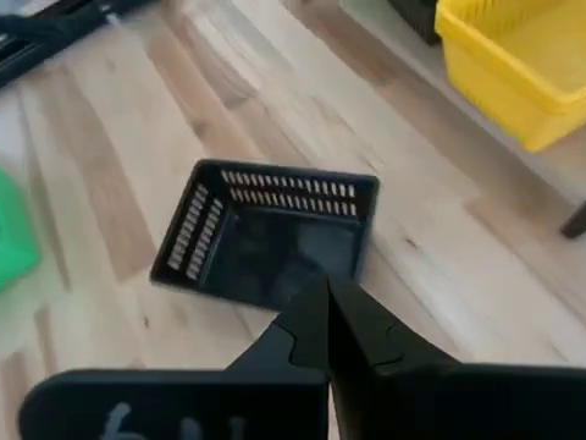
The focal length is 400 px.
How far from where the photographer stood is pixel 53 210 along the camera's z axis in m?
0.43

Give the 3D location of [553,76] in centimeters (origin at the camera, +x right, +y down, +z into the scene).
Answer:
(19.5, -10.8, 29.6)

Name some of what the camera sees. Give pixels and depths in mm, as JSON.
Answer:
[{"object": "loose black basket", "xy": [269, 232], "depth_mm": 353}]

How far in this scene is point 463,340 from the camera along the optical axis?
27.8 centimetres

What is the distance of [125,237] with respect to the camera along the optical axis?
1.285 feet

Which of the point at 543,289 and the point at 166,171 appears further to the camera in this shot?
the point at 166,171

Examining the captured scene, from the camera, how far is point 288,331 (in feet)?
0.23

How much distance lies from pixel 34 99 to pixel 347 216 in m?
0.49

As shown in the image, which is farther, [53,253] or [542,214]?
[53,253]

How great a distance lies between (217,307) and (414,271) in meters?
0.16

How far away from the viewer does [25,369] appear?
35.3 cm

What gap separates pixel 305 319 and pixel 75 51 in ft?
2.12

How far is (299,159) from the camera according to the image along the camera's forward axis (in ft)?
1.25

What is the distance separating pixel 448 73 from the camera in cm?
30.2

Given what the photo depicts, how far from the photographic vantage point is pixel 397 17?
1.193 ft

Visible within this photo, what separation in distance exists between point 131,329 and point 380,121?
0.30 m

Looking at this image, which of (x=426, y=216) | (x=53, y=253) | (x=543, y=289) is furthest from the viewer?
(x=53, y=253)

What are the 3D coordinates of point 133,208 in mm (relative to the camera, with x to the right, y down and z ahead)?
(-166, -12, 405)
